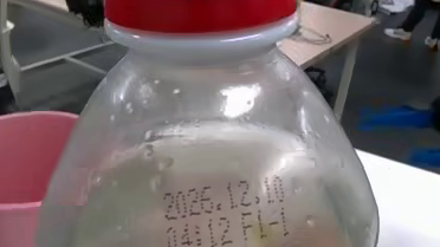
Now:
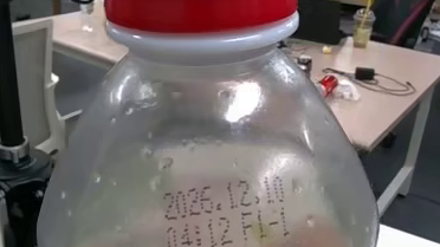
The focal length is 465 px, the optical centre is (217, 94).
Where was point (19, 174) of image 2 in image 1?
out of view
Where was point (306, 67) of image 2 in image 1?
hidden
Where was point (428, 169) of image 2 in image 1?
[358, 122]
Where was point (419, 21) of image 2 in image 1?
out of view
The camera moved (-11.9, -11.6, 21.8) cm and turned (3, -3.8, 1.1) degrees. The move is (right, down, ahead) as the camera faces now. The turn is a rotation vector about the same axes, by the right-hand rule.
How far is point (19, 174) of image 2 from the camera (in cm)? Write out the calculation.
Same point in image 1: out of view, so can't triangulate
Depth ≈ 65.2 cm
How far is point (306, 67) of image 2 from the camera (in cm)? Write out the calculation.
Same point in image 1: hidden, so can't triangulate
Depth ≈ 156.5 cm
